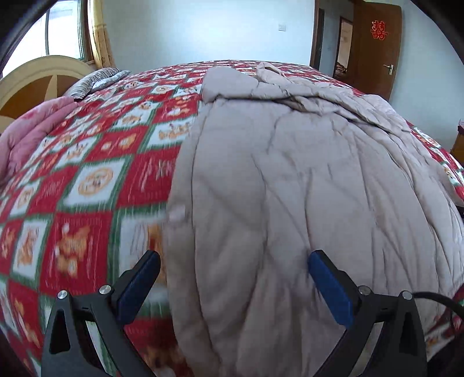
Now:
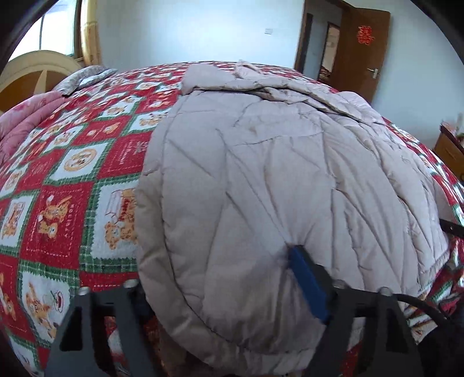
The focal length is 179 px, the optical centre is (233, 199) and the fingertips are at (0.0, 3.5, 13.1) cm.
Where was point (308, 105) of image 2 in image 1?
[340, 116]
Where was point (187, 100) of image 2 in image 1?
[210, 111]
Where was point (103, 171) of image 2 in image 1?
[123, 197]
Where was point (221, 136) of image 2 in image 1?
[255, 163]
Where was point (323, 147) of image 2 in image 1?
[362, 173]
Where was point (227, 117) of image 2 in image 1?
[259, 136]
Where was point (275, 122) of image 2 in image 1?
[311, 145]
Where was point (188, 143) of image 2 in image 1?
[219, 173]
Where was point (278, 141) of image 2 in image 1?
[317, 172]
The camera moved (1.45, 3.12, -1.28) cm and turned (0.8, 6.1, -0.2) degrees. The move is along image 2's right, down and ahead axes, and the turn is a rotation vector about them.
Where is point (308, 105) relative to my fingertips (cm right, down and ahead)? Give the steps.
Same point in image 1: (340, 116)
Lens distortion: significant, but it mostly cancels in the depth
With the camera's turn undone = (340, 116) rotated by (-0.8, -6.1, 0.2) degrees = (315, 124)
Disparity in y = 124 − 105 = 19 px
Pixels from centre = 124 − 199 = -75 px
Depth = (focal length × move down − pixels from centre × move ahead) / disparity = (179 × 3.12 − (-75) × (-1.28)) / 19 = (558.48 − 96) / 19 = 462.48 / 19 = 24.3 cm
Right of the camera ≈ 12.1 cm
Down from the camera ≈ -15.3 cm
Offset = (right, down, depth) − fingertips = (12.1, -15.3, 24.3) − (0.0, 3.5, 13.1) = (12.1, -18.8, 11.2) cm
Between the fingers? no
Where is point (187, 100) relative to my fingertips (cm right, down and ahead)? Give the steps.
Same point in image 1: (210, 111)
Lens distortion: too large to triangulate
Estimated depth ≈ 21.1 cm
Right of the camera ≈ -6.4 cm
Down from the camera ≈ -13.6 cm
Offset = (right, down, depth) − fingertips = (-6.4, -13.6, 21.1) − (0.0, 3.5, 13.1) = (-6.4, -17.1, 8.0) cm
Between the fingers? no
